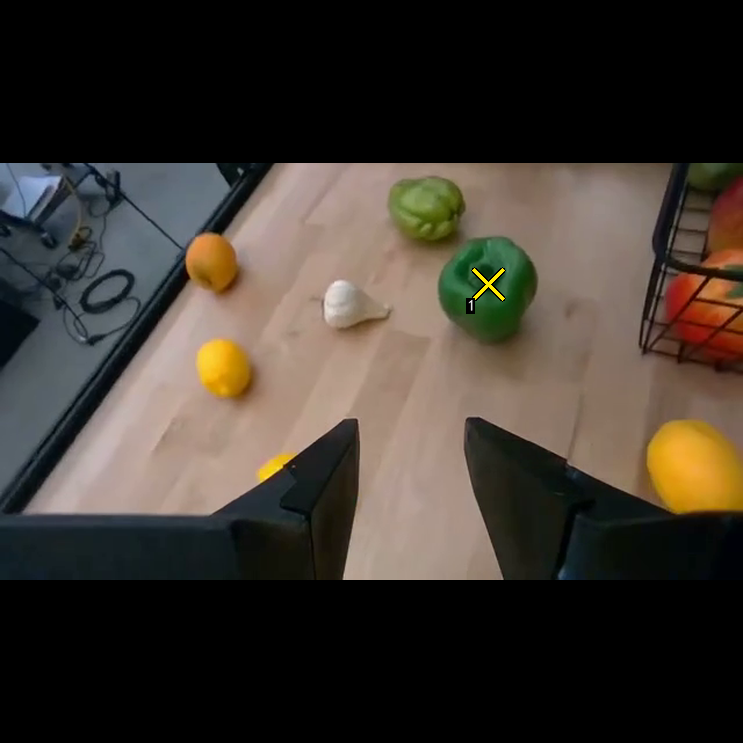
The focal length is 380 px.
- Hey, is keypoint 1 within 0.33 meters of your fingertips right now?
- Yes
